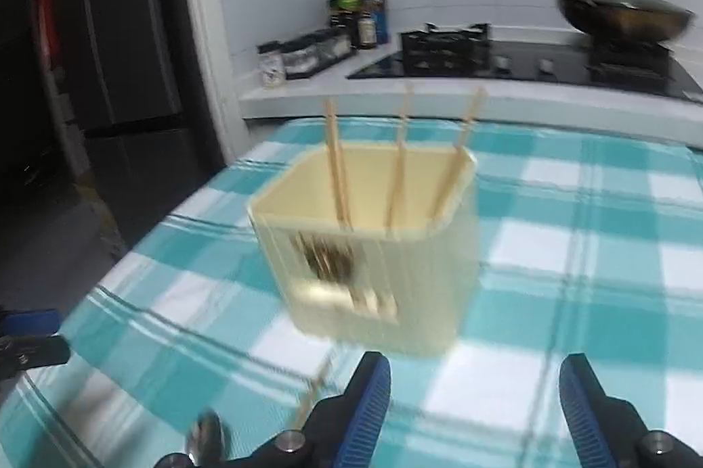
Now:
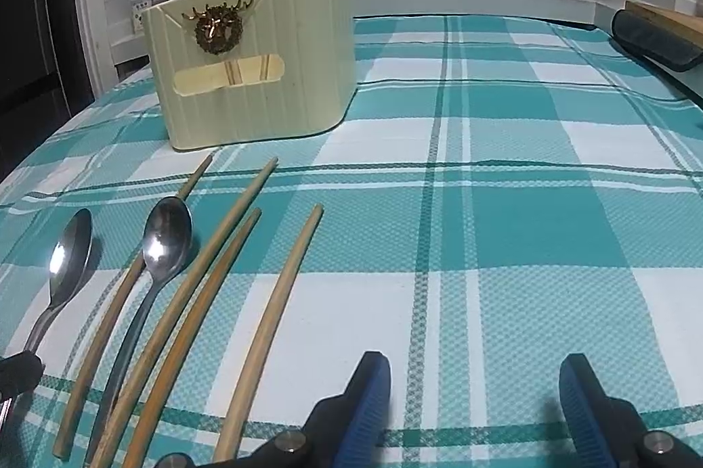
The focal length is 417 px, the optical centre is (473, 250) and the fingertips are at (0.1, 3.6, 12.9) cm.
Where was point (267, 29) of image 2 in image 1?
[380, 277]
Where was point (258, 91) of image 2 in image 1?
[374, 319]
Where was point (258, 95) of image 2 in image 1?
[374, 321]
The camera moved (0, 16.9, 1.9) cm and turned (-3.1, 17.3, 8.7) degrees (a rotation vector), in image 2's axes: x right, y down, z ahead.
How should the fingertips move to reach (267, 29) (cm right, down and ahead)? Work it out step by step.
In image 1: (380, 277)
Lens distortion: too large to triangulate
Estimated depth ≈ 22.8 cm
Right of the camera ≈ -14.0 cm
Down from the camera ≈ -15.0 cm
Offset = (right, down, depth) - fingertips = (-14.0, -15.0, 22.8) - (0.1, 3.6, 12.9) = (-14.1, -18.6, 9.9) cm
Would the fingertips close on that exact spot? no
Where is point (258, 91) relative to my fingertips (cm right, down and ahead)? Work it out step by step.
In image 1: (374, 319)
Lens distortion: too large to triangulate
Estimated depth ≈ 25.6 cm
Right of the camera ≈ -15.5 cm
Down from the camera ≈ -11.5 cm
Offset = (right, down, depth) - fingertips = (-15.5, -11.5, 25.6) - (0.1, 3.6, 12.9) = (-15.6, -15.1, 12.7) cm
Would the fingertips close on that exact spot? no
